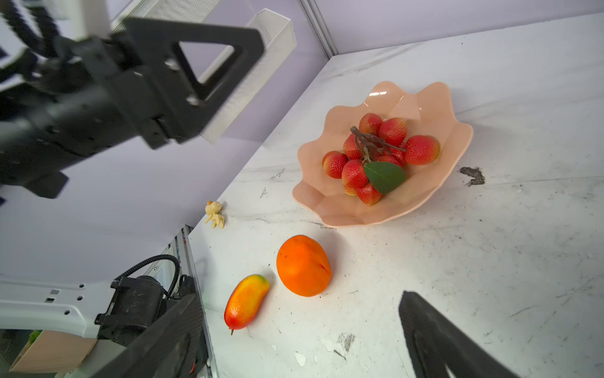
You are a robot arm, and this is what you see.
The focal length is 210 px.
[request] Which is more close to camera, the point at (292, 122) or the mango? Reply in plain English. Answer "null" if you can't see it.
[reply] Should be the mango.
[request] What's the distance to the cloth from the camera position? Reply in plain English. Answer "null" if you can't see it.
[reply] null
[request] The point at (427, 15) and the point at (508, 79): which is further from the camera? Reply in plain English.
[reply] It's the point at (427, 15).
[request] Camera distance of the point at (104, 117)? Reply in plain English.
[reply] The depth is 14.6 centimetres.
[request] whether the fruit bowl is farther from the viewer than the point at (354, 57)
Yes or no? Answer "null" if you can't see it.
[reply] No
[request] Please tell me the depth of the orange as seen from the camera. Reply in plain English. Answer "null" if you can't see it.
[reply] Approximately 26.7 centimetres.
